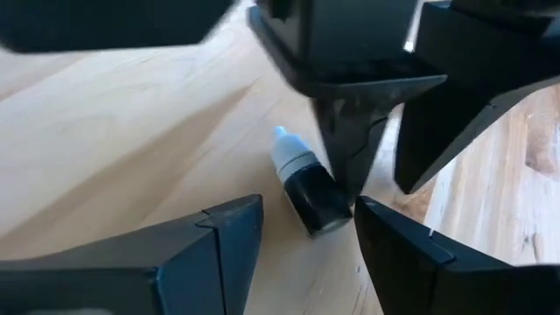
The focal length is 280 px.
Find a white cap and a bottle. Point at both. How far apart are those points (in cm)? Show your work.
White cap: at (294, 157), depth ≈ 11.0 cm
Bottle: at (313, 192), depth ≈ 10.1 cm
Gap in the image plane ≈ 1.4 cm
Depth gap = 11.0 - 10.1 = 0.9 cm
Total distance = sqrt(gap in the image plane^2 + depth gap^2) = sqrt(1.4^2 + 0.9^2) = 1.7 cm
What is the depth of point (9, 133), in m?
0.108
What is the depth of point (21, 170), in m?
0.101
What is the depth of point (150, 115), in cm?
12.5
